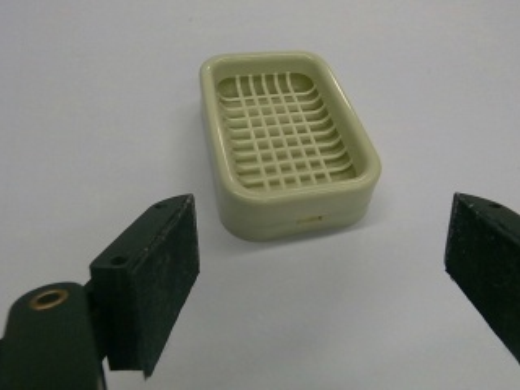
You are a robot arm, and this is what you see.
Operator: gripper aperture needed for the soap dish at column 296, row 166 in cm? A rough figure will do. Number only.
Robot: 9
